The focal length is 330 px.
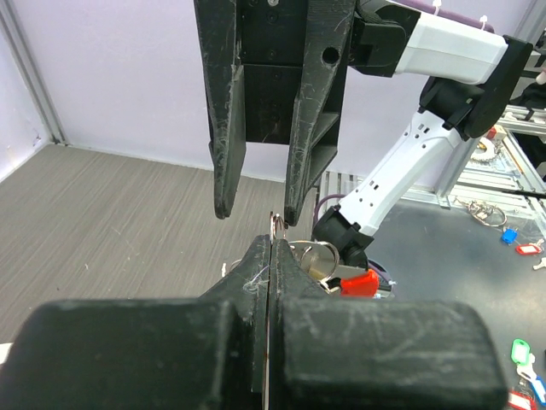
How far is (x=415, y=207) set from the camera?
775 mm

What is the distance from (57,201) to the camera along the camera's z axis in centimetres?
71.0

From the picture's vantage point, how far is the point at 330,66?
155mm

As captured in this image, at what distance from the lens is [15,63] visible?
2.464ft

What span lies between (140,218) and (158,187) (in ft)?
0.33

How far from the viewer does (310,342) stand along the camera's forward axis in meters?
0.03

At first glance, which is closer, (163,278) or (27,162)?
(163,278)

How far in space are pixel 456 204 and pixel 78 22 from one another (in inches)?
36.58

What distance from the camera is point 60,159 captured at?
0.81 m

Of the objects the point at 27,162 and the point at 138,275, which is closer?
the point at 138,275

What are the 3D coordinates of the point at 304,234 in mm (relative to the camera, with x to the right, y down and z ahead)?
(64, 58, 691)

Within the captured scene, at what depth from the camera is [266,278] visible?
97 millimetres

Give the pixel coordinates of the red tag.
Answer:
(358,283)

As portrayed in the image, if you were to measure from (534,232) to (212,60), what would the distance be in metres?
0.85

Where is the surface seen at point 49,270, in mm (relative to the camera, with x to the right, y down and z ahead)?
(-395, 113, 585)

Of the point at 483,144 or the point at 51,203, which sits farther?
the point at 483,144

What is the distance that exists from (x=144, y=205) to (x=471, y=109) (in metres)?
0.62

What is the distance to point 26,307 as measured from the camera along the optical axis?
1.746 ft
